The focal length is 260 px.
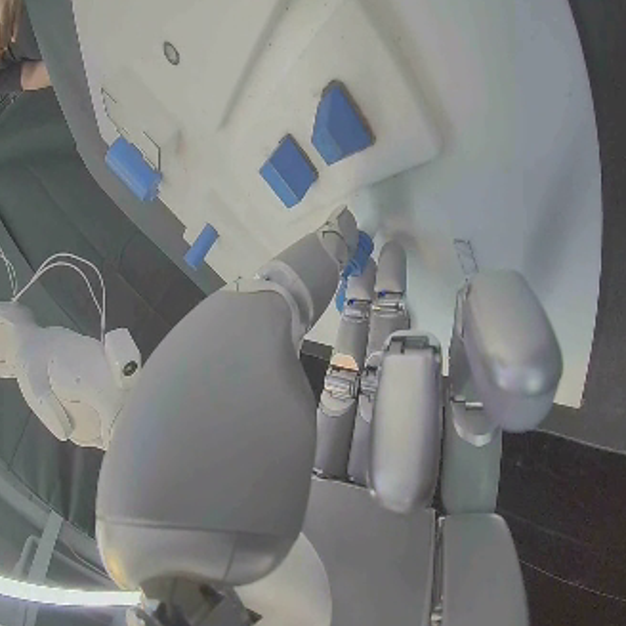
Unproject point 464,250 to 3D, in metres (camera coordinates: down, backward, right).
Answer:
(-0.024, -0.111, 0.072)

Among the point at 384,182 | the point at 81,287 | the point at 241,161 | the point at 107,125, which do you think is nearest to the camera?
the point at 384,182

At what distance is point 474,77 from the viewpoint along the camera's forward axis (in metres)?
0.059

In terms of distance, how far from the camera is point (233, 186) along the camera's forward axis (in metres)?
0.181

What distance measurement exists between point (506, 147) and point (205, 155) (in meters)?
0.188

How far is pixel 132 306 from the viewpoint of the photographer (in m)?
1.125

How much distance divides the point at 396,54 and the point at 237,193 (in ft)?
0.481

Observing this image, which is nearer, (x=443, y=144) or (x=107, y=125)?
(x=443, y=144)

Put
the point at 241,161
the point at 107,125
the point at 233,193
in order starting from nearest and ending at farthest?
the point at 241,161
the point at 233,193
the point at 107,125

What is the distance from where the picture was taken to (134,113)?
0.467ft

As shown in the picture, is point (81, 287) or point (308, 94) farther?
point (81, 287)

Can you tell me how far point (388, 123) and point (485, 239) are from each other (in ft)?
0.194

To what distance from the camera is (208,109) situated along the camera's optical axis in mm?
123

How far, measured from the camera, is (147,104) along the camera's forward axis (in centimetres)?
14.3

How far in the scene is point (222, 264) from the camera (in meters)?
0.316

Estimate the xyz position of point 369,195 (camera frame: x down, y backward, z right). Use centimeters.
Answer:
(-4.7, -12.3, 2.8)

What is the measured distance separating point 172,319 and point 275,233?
1.239 m

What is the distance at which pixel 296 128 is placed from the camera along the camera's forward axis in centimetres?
10.7

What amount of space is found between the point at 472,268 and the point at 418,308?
0.050 meters

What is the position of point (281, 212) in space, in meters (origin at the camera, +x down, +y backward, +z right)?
(-0.054, -0.169, -0.021)

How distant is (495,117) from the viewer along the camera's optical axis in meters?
0.063

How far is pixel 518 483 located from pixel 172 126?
2.837 ft

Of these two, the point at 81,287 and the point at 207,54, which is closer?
the point at 207,54
